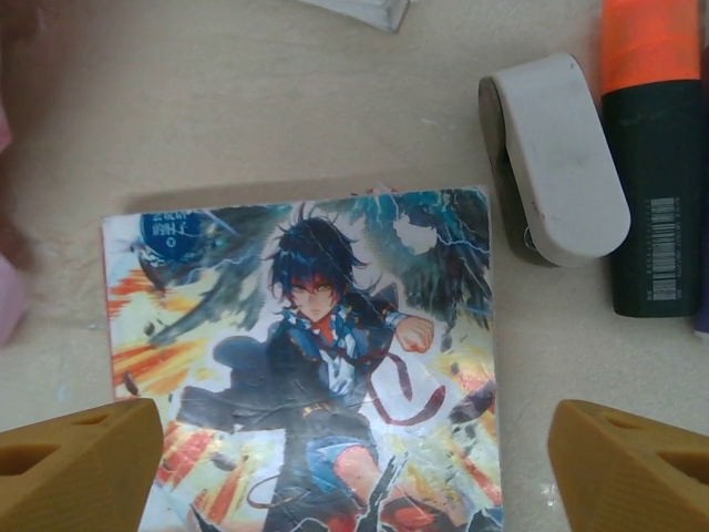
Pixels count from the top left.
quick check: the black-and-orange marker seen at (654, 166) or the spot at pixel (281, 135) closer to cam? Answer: The black-and-orange marker seen at (654, 166) is closer.
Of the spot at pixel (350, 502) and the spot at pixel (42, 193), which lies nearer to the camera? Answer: The spot at pixel (350, 502) sits closer.
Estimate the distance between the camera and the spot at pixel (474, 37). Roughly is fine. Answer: It's about 6 inches away.
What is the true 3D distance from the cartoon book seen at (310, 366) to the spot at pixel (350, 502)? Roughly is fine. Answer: I get 2 inches.
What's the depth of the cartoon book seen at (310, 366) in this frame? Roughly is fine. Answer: The depth is 6 inches.
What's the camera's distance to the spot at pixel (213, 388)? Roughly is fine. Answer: The camera is 6 inches from the spot at pixel (213, 388).
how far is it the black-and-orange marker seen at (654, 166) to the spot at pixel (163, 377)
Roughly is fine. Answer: Just about 7 inches.
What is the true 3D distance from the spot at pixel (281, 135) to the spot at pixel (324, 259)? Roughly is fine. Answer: Somewhere around 2 inches.
